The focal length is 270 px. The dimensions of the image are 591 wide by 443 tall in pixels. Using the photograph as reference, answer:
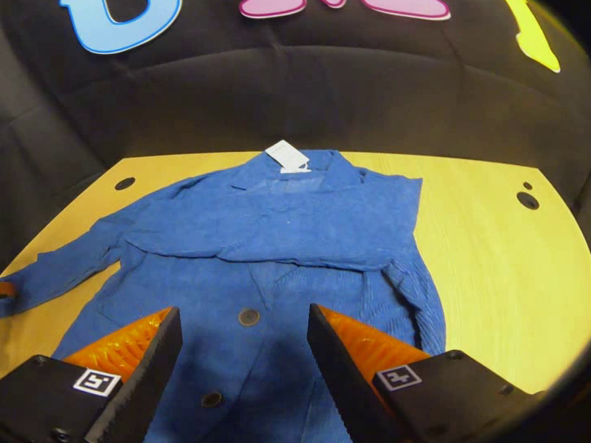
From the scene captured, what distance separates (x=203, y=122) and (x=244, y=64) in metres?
0.181

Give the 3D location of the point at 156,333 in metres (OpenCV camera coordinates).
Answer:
(-0.062, 0.062, 0.100)

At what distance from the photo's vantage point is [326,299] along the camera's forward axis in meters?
0.262

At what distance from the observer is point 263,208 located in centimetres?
38.4

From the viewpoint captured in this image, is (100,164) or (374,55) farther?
(100,164)

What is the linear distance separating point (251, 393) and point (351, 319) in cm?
13.9

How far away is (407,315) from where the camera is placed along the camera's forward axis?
23.3cm

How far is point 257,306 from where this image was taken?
0.259m

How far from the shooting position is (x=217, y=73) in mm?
400

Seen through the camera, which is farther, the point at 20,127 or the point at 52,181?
the point at 52,181

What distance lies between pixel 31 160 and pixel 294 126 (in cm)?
81.4

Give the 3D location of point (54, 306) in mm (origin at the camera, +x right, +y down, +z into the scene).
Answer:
(-355, 161, 252)

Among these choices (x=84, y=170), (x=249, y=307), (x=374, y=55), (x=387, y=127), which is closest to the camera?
(x=249, y=307)

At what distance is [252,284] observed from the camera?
282mm

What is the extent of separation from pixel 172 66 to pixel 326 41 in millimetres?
301

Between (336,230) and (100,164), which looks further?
(100,164)

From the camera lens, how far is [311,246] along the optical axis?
313 millimetres

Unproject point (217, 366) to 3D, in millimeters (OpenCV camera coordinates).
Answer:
(-64, 156, 204)

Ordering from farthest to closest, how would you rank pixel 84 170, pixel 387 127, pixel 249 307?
1. pixel 84 170
2. pixel 387 127
3. pixel 249 307

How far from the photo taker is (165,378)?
0.302 feet

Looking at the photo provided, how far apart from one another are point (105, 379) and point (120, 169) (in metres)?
0.694

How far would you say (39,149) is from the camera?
0.473m

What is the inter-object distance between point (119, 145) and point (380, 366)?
778 millimetres
